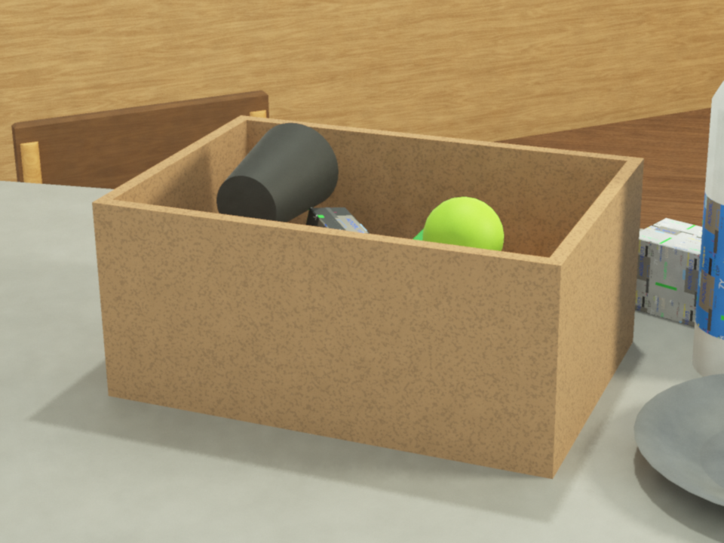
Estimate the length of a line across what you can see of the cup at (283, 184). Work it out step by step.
Physical size: about 6.8 cm
Endpoints: (247, 154), (309, 207)
Apparent size = sqrt((309 - 247)^2 + (207 - 154)^2) = 82 px
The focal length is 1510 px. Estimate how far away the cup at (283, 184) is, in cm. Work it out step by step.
Depth = focal length * physical size / apparent size = 1510 * 6.8 / 82 = 125.2 cm
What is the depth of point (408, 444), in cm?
115.3
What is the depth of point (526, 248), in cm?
133.2
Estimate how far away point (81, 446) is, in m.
1.17
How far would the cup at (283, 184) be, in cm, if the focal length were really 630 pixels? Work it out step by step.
Depth = focal length * physical size / apparent size = 630 * 6.8 / 82 = 52.2 cm
